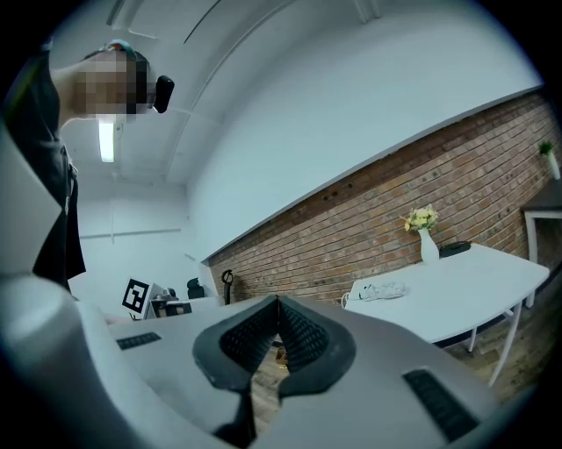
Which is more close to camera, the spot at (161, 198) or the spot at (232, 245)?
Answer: the spot at (232, 245)
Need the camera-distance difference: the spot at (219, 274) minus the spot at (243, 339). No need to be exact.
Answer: 188 cm
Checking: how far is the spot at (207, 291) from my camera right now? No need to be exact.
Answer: 200 cm
